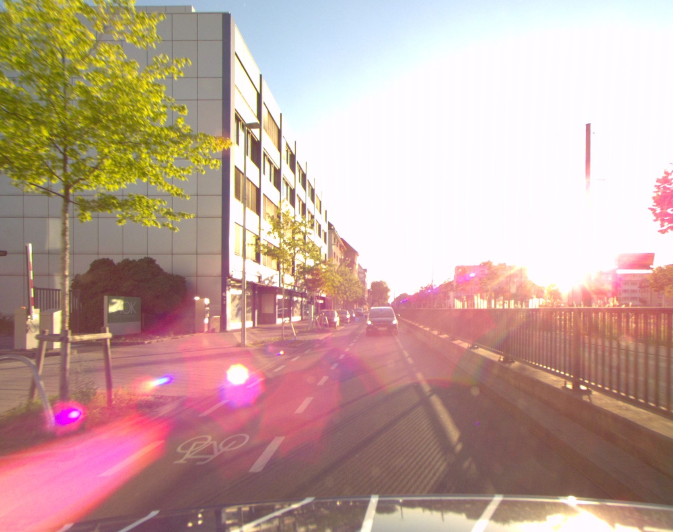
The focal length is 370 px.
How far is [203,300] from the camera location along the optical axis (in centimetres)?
2144

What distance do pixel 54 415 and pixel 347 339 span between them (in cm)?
1543

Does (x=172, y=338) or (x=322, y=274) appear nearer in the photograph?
(x=172, y=338)

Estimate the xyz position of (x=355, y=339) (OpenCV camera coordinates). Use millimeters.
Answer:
(1063, 3857, 18884)

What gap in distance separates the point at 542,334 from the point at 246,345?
1238 cm

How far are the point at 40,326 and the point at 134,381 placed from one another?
5.00m

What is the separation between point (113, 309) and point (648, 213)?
19.7 metres

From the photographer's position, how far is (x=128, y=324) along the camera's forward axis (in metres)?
16.8

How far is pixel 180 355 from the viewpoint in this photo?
12279mm

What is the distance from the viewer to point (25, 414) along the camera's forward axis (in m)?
5.12

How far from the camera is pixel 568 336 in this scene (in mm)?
4078

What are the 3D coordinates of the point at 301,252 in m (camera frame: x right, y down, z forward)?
(-1.44, -0.51, 16.33)

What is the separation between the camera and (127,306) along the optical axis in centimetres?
1692

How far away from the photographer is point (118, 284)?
18.3 metres

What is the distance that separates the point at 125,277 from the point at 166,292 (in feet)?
6.01

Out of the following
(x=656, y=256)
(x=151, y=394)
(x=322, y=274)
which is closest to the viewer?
(x=151, y=394)

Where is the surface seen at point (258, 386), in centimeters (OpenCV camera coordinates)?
(-172, 272, 823)

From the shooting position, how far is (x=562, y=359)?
169 inches

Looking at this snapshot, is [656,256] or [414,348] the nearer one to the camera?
[414,348]

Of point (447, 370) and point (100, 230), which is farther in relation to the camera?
point (100, 230)

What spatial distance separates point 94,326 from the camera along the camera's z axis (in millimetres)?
16935

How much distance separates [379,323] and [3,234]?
2200 centimetres

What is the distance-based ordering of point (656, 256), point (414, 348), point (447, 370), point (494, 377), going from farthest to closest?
point (656, 256) → point (414, 348) → point (447, 370) → point (494, 377)
